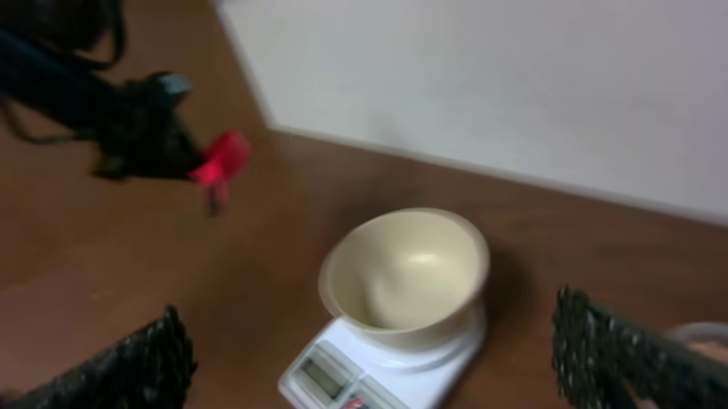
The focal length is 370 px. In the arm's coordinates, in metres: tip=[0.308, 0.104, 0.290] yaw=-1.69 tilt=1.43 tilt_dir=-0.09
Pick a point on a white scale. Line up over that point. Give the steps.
White scale: at (347, 374)
Spot straight below the gripper: below the picture
Offset right in the picture: about -0.082 m
Offset up in the picture: about 0.169 m
Picture right, in the arm's axes = (cos(yaw), sin(yaw)) = (cos(-1.69), sin(-1.69)) = (-0.119, -0.993)
Picture up, in the arm's axes = (-sin(yaw), cos(yaw)) = (0.993, -0.119)
Move = offset right * picture right + offset up * picture up = -0.082 * (-0.119, -0.993) + 0.169 * (0.993, -0.119) = (0.178, 0.061) m
New position = tip + move = (0.308, 0.104) + (0.178, 0.061) = (0.486, 0.165) m
Length of the move = sqrt(0.178^2 + 0.061^2) = 0.188 m
Already lined up (within 0.02 m)? 0.188 >= 0.02, so no
